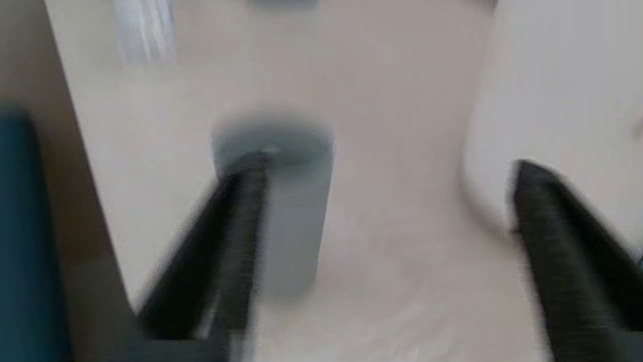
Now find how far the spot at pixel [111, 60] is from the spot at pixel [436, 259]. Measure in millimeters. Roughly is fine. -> I get 491 mm.
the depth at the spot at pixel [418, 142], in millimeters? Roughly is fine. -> Around 585 mm.
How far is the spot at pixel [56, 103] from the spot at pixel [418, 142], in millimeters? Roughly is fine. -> roughly 938 mm
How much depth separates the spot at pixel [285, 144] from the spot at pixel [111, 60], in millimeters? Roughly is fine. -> 331 mm farther.
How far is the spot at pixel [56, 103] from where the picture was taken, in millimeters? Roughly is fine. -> Depth: 1232 mm.
